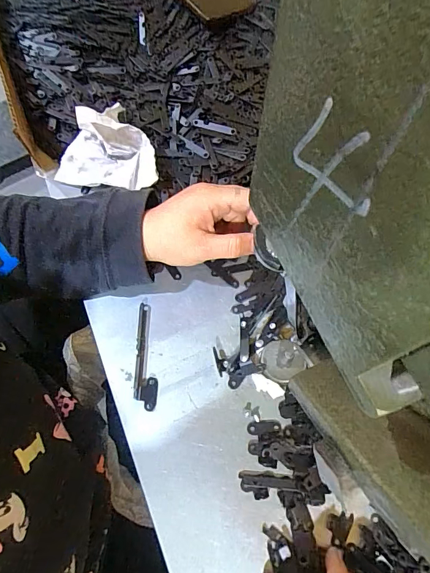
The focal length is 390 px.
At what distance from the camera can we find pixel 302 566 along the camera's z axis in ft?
0.972

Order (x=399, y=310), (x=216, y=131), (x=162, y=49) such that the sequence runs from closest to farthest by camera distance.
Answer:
(x=399, y=310), (x=216, y=131), (x=162, y=49)

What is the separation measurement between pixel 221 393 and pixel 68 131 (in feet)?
1.128

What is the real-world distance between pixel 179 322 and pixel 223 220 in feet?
0.354

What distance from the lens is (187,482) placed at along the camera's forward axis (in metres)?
0.326

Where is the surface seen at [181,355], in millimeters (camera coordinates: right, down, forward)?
(-32, 65, 364)

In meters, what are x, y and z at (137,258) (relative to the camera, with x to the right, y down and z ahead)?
(-0.069, -0.025, 0.344)

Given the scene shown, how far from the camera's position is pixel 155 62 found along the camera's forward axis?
499mm

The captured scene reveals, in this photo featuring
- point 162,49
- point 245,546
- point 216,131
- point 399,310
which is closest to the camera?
point 399,310

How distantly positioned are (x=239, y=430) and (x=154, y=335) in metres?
0.117

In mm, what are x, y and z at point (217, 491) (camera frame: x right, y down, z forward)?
(2, 172, 323)

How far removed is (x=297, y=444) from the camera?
1.094 ft

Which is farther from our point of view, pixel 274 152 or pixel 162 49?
pixel 162 49

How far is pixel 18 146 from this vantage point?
1.347 meters

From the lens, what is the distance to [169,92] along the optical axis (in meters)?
0.473

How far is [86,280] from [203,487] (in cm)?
20.8

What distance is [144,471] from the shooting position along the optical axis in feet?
1.072

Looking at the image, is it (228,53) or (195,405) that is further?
(228,53)

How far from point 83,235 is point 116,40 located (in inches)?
12.73

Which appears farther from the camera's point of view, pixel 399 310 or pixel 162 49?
pixel 162 49

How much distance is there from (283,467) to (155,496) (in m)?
0.109

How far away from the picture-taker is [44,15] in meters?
0.510

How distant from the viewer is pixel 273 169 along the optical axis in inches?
4.93
